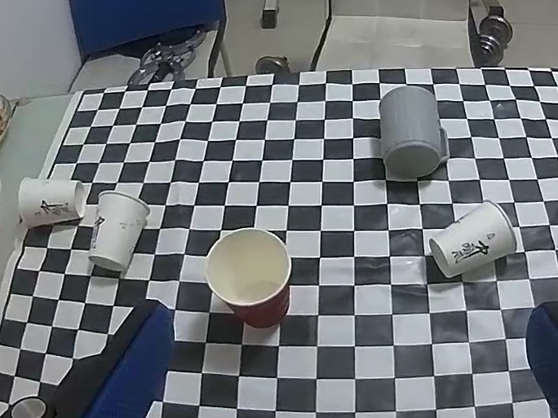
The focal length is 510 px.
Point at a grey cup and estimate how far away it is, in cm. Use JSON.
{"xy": [414, 144], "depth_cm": 65.6}
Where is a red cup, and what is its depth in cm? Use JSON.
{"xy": [245, 270], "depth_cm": 52.9}
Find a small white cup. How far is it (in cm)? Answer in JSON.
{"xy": [42, 200], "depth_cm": 62.7}
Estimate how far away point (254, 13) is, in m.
2.231
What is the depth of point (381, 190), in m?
0.705
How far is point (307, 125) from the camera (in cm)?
78.3
